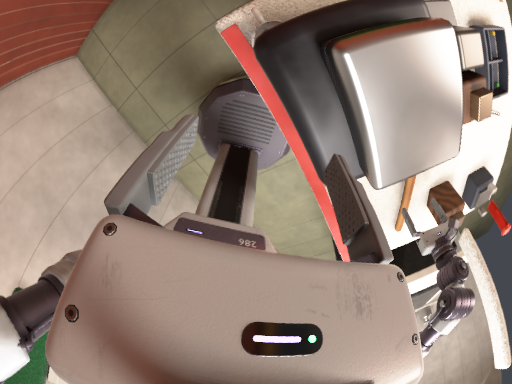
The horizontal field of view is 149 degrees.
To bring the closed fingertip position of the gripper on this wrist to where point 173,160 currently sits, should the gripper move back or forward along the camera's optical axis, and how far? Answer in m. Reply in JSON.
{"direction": "back", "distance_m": 0.043}

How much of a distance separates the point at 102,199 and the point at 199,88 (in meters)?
0.860

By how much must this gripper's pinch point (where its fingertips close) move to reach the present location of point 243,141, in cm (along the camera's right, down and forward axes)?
(-7.2, -22.5, 83.5)

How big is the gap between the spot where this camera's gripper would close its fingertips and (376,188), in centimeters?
11.3

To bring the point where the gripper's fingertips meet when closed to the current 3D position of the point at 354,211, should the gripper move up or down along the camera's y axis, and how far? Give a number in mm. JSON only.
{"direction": "down", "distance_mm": 46}

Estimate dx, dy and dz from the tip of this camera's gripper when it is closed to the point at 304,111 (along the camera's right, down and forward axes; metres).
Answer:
(0.038, -0.040, 0.025)

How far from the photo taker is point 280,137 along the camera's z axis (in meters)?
0.950

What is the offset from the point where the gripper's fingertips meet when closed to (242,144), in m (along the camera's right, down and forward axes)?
(-0.077, -0.210, 0.841)

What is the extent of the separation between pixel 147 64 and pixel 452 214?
64.31 inches

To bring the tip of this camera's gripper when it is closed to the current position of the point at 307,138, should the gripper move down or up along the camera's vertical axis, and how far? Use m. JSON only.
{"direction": "up", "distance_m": 0.020}

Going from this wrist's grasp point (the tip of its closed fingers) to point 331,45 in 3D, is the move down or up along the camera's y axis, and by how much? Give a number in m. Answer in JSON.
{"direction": "up", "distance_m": 0.061}

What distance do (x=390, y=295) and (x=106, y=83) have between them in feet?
5.336

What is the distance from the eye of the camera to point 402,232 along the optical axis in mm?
654

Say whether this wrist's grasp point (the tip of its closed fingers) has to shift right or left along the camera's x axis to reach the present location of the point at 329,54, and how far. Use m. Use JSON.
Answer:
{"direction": "right", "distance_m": 0.042}

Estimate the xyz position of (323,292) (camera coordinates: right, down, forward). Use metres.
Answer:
(0.018, 0.026, 0.044)

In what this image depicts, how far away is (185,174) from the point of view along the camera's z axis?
4.811 ft

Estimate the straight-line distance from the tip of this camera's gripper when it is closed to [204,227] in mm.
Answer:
275

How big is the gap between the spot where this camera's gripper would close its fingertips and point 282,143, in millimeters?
867

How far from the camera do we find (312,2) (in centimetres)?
22.5

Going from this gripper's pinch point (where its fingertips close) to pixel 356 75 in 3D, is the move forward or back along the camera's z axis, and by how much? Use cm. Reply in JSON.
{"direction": "back", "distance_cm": 4.5}
